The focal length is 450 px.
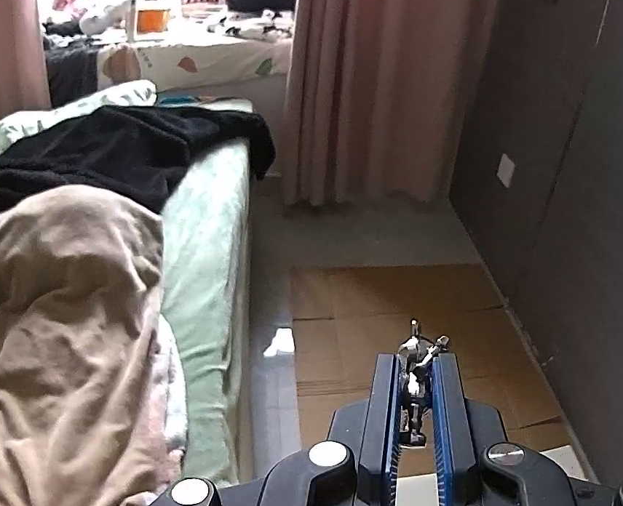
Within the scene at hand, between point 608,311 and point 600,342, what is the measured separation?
0.081 meters

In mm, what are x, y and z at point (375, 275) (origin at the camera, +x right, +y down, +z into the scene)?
(210, 74, 1474)

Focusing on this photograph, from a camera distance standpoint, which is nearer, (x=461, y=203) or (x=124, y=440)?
(x=124, y=440)

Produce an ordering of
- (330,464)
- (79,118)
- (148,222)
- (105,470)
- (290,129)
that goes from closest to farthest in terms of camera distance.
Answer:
(330,464), (105,470), (148,222), (79,118), (290,129)

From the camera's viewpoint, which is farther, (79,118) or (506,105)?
(506,105)

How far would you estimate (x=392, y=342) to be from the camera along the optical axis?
4.068 ft

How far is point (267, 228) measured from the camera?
1.672m

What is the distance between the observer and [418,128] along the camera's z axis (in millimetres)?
1590

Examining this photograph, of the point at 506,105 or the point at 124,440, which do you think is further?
the point at 506,105

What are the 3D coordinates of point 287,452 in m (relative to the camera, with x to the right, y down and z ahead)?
(-0.072, 0.461, 0.976)

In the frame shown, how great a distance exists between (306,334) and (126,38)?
134.8cm

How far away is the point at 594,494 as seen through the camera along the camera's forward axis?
0.194 ft

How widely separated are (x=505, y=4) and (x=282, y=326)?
4.200 ft

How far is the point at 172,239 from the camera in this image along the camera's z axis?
87.5cm

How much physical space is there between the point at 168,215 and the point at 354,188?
0.967 metres

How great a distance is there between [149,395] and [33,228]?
30.9 cm

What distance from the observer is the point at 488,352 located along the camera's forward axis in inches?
46.96

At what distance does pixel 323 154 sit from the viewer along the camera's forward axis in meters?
1.605

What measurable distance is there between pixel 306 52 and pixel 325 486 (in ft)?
4.873

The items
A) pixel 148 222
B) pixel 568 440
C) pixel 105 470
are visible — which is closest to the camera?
pixel 105 470

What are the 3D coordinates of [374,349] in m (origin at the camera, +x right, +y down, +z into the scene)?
(0.171, 0.270, 1.225)

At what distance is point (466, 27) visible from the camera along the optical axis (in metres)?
1.342

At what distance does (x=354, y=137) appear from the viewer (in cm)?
160.2
